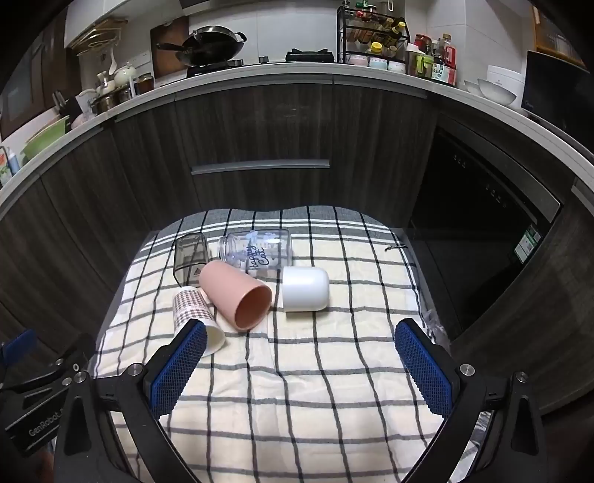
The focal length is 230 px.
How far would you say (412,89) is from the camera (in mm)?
601

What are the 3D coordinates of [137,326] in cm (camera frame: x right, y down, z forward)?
(-28.9, 12.7, 31.5)

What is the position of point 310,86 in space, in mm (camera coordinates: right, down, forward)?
(38, -584, 637)

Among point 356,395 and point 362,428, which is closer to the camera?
point 362,428

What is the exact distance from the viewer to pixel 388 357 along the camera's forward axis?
28.8 centimetres

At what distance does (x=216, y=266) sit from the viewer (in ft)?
1.11

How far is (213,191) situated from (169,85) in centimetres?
52.5

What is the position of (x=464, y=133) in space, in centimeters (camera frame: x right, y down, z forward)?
(51.5, -38.1, 50.0)

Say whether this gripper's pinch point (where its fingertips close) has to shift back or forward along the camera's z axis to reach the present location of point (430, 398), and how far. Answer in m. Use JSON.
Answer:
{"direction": "back", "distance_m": 0.066}

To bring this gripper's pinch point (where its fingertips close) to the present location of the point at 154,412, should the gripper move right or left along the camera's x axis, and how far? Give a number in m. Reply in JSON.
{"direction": "left", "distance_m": 0.050}

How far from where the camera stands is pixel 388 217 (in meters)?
1.04

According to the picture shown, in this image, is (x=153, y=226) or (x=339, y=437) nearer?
(x=339, y=437)

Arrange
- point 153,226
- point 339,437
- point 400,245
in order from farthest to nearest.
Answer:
point 153,226
point 400,245
point 339,437

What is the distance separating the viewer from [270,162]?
2.839ft

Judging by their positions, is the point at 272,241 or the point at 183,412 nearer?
the point at 183,412

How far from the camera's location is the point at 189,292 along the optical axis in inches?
12.35

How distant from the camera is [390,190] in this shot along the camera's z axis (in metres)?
0.94

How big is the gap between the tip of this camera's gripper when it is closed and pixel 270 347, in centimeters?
20.9

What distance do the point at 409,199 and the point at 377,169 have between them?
230mm

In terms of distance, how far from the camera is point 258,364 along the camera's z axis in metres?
0.29

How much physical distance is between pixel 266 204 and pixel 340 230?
60.7cm

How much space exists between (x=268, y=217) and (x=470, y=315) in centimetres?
66.1

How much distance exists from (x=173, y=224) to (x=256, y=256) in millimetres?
304

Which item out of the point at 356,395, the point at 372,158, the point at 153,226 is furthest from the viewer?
the point at 153,226

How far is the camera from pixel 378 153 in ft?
2.68

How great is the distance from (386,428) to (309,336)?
7.01 inches

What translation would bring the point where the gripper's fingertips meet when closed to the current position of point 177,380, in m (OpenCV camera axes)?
(-0.049, 0.013, -0.058)
